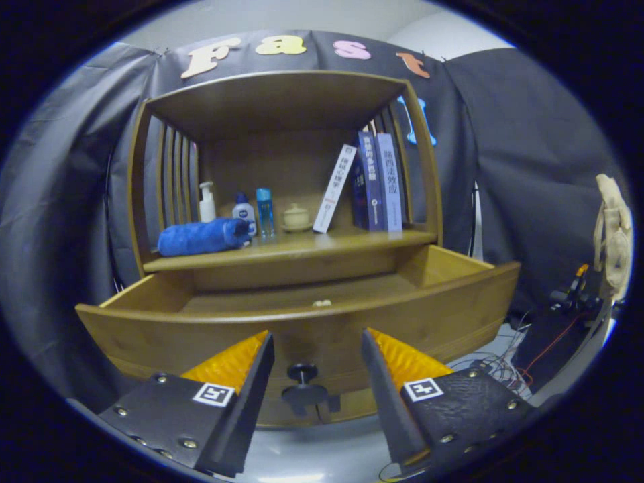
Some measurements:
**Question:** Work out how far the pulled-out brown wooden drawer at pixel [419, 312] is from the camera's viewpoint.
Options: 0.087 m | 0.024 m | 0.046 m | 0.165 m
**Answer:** 0.165 m

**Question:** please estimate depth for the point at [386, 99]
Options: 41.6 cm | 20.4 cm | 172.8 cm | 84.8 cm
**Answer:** 41.6 cm

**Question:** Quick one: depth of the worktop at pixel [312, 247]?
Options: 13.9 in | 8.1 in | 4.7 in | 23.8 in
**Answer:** 13.9 in

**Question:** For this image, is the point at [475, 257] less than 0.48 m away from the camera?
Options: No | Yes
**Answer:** No

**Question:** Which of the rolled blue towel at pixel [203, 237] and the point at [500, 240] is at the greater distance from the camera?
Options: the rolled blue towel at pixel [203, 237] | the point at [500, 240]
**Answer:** the point at [500, 240]

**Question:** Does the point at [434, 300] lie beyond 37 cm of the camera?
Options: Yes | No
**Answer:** No

